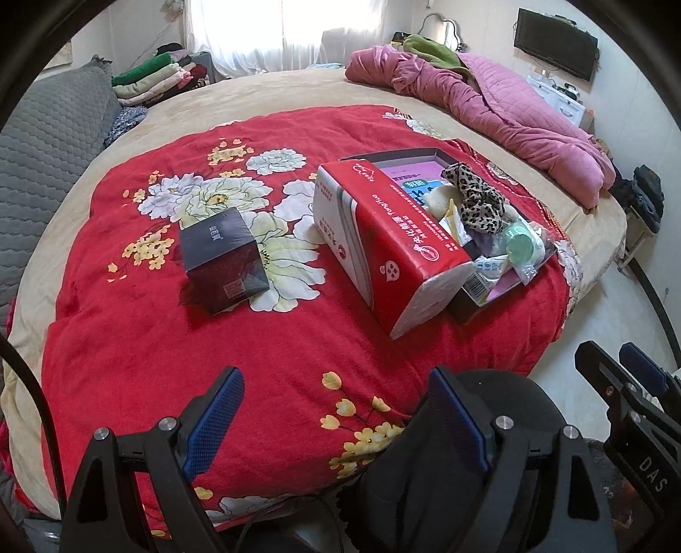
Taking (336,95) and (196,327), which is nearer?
(196,327)

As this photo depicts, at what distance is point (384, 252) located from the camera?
8.04 inches

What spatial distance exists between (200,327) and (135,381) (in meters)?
0.096

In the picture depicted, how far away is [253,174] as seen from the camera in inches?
15.87

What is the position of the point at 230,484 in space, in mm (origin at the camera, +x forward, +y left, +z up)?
(165, 90, -158)

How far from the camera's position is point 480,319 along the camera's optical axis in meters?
0.265

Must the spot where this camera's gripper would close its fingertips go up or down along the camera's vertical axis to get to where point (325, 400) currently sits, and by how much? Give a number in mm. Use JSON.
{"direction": "down", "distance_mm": 54}

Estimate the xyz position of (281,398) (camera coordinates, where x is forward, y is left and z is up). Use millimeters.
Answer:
(207, 48, -86)

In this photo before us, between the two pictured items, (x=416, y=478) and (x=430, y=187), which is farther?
(x=430, y=187)

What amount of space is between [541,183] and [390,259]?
2.060ft

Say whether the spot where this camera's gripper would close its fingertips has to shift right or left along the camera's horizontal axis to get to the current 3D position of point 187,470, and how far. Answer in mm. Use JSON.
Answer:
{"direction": "left", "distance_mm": 44}

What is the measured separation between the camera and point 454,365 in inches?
9.79

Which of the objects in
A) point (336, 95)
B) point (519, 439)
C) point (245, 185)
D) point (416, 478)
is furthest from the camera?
point (336, 95)

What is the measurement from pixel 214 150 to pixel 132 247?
29.5 centimetres

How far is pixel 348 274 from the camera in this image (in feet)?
0.897

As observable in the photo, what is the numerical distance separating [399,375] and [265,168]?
40.0 centimetres

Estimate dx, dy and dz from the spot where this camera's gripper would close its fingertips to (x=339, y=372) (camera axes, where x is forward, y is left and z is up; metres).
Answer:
(0.094, -0.002, -0.031)

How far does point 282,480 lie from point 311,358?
0.377 ft

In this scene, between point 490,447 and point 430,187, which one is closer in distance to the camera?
point 490,447

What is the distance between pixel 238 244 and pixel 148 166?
45.9 cm

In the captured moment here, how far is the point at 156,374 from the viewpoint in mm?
208

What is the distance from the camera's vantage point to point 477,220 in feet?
0.801

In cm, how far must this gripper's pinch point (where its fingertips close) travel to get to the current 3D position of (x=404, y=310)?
9.5

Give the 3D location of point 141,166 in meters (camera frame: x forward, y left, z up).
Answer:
(0.418, 0.453, 0.304)

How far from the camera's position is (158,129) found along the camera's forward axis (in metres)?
0.637

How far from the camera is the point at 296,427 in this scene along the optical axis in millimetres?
197

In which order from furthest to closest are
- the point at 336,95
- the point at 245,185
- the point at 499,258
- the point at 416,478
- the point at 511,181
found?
1. the point at 336,95
2. the point at 511,181
3. the point at 245,185
4. the point at 499,258
5. the point at 416,478
